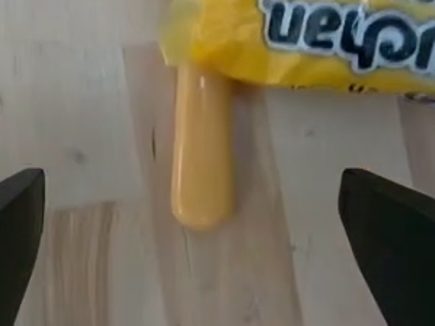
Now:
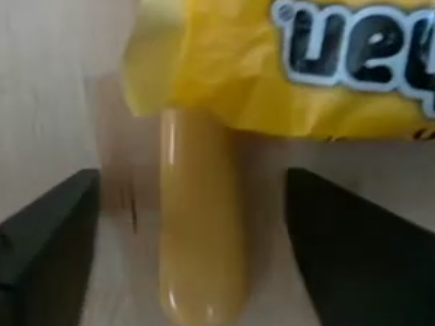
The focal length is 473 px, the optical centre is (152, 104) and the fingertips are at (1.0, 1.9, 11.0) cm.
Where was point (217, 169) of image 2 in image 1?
[216, 110]
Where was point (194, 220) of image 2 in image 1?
[199, 141]
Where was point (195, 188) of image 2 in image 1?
[201, 117]
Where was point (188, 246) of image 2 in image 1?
[193, 161]
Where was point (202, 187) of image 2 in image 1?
[205, 122]
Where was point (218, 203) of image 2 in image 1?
[216, 134]
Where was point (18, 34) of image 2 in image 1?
[75, 12]
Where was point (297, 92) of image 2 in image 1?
[272, 54]
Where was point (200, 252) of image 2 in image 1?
[200, 170]
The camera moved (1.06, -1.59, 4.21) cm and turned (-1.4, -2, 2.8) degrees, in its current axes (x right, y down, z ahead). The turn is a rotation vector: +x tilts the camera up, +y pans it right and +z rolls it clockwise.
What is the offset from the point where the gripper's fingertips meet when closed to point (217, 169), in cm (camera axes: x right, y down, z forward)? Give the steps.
Same point in image 1: (216, 110)
Lens distortion: small
Corrected for the turn = (216, 110) rotated by (1.4, 2, -2.8) degrees = (233, 95)
Disparity in y = 95 - 169 = -74 px
Pixels from centre = 95 - 104 = -9 px
Depth = (focal length * move down - pixels from centre * move ahead) / disparity = (473 * (-1.59) - (-9) * 4.21) / (-74) = (-752.07 - (-37.89)) / (-74) = -714.18 / (-74) = 9.7 cm
Right of the camera = (x - centre x) * depth / focal length = (217 - 152) * 9.7 / 473 = 1.3 cm
Down from the camera = (y - centre y) * depth / focal length = (169 - 104) * 9.7 / 473 = 1.3 cm
From the fingertips = (right, down, depth) - fingertips = (1.3, 1.3, 9.7) - (1.0, 1.9, 11.0) = (0.3, -0.6, -1.3) cm
Between the fingers? yes
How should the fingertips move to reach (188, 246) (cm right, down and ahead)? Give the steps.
Same point in image 1: (193, 161)
Lens distortion: small
Corrected for the turn = (193, 161) rotated by (1.4, 2, -2.8) degrees = (212, 147)
Disparity in y = 147 - 246 = -99 px
Pixels from centre = 147 - 104 = 43 px
Depth = (focal length * move down - pixels from centre * move ahead) / disparity = (473 * (-1.59) - 43 * 4.21) / (-99) = (-752.07 - 181.03) / (-99) = -933.1 / (-99) = 9.4 cm
Right of the camera = (x - centre x) * depth / focal length = (188 - 152) * 9.4 / 473 = 0.7 cm
Down from the camera = (y - centre y) * depth / focal length = (246 - 104) * 9.4 / 473 = 2.8 cm
From the fingertips = (right, down, depth) - fingertips = (0.7, 2.8, 9.4) - (1.0, 1.9, 11.0) = (-0.3, 0.9, -1.6) cm
Between the fingers? yes
